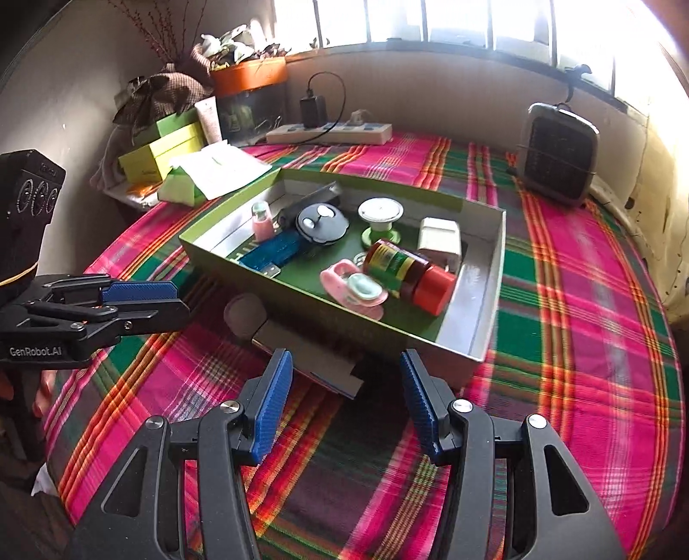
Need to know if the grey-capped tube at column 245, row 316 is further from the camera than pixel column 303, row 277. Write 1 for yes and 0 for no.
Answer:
0
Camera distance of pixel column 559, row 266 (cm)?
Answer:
I'd estimate 19 cm.
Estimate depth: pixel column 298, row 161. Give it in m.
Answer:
It's about 0.39 m away.
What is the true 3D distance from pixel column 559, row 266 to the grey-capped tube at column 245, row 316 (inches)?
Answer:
The distance is about 11 in.
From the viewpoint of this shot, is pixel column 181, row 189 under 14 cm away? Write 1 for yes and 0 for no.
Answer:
0
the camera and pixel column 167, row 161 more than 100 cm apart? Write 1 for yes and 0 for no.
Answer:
0
